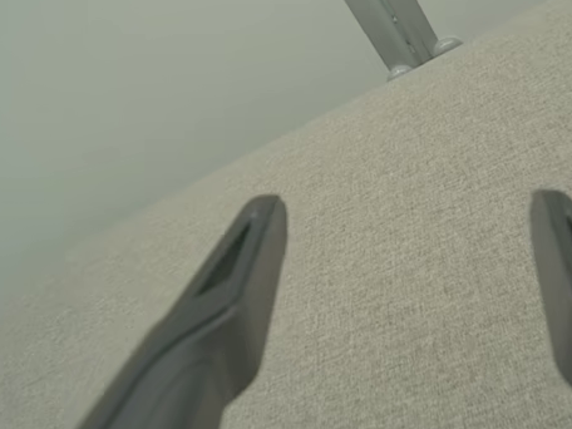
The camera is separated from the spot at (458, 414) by 0.215 m.
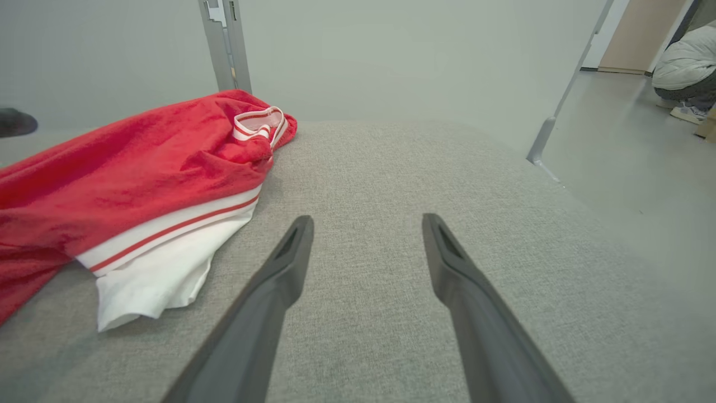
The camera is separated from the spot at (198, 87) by 0.638 m.
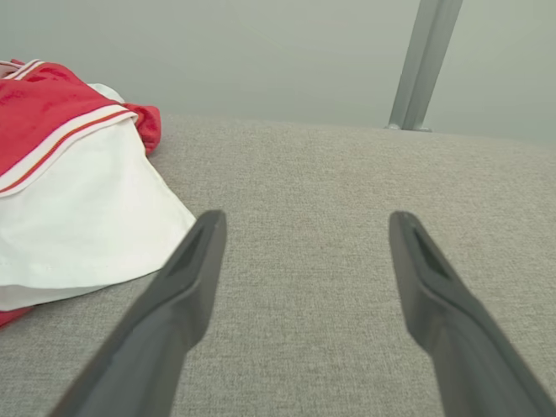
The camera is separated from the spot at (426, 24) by 0.665 m.
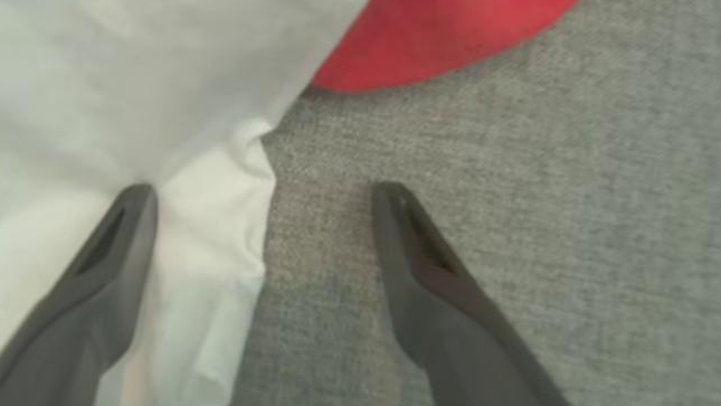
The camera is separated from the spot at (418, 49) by 0.085 m.
